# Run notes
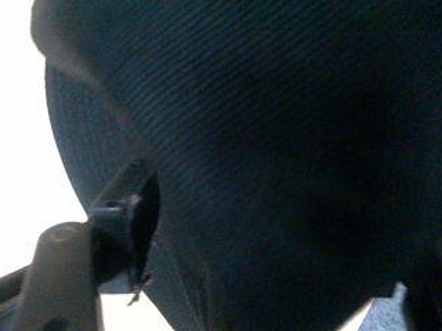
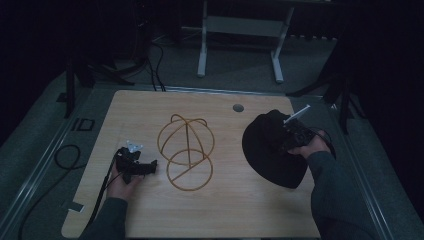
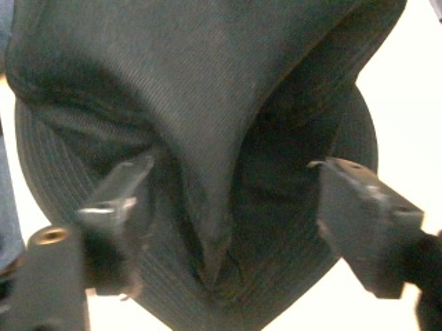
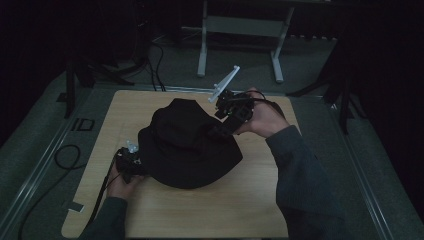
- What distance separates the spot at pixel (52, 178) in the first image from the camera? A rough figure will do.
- Approx. 19 cm.
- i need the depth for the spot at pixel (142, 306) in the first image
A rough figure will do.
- Approx. 20 cm.
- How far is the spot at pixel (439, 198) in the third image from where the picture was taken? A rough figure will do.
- Approx. 38 cm.
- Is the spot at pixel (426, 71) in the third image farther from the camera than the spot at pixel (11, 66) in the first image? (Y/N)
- Y.
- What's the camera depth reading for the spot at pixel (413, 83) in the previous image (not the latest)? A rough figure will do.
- Approx. 41 cm.
